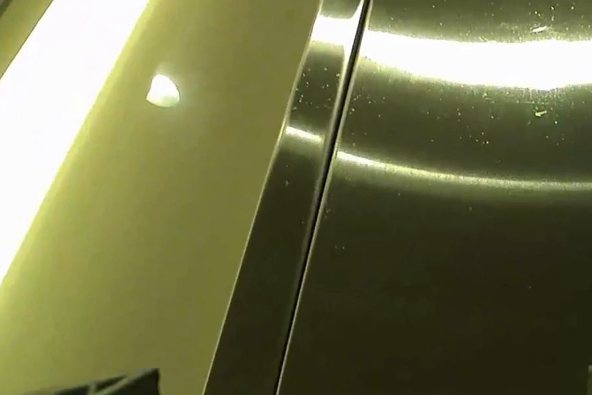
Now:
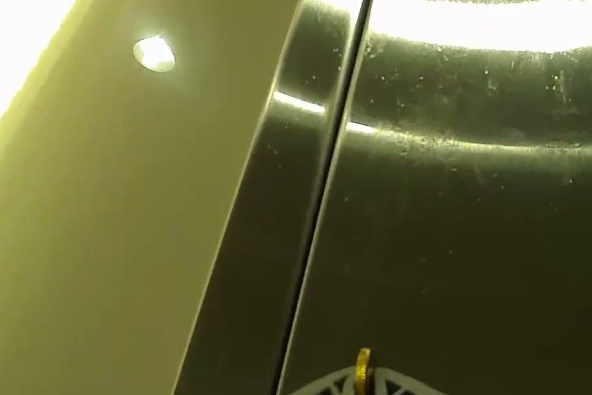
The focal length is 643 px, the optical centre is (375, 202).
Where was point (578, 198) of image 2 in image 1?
[481, 370]
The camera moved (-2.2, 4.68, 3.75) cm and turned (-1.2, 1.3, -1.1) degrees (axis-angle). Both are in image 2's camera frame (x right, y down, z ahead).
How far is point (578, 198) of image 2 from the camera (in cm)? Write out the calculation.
Match in image 1: (481, 370)
Lens distortion: small
Without the rotation = (481, 370) rotated by (1.2, -1.3, 1.1) degrees = (462, 357)
Disparity in y = 357 − 198 = 159 px
Pixels from centre = 357 − 202 = 155 px
Depth = (focal length × move down − pixels from centre × move ahead) / disparity = (643 × 4.68 − 155 × 3.75) / 159 = (3009.24 − 581.25) / 159 = 2427.99 / 159 = 15.3 cm
